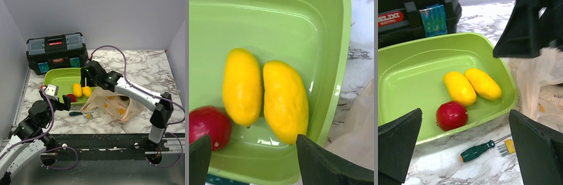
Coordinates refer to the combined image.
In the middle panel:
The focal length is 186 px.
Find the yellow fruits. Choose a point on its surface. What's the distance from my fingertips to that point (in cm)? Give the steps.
Where the fingertips would meet: pixel (253, 139), depth ≈ 14.9 cm
Yellow fruits: pixel (242, 86), depth ≈ 26.4 cm
Forward = object depth - fingertip depth = 26.4 - 14.9 = 11.5 cm
Right of the fingertips ≈ -2.0 cm
Down from the fingertips ≈ -5.9 cm
Distance = sqrt(forward^2 + right^2 + down^2) = sqrt(11.5^2 + (-2.0)^2 + (-5.9)^2) = 13.1 cm
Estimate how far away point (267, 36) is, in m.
0.30
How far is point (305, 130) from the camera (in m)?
0.26
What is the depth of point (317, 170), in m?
0.10
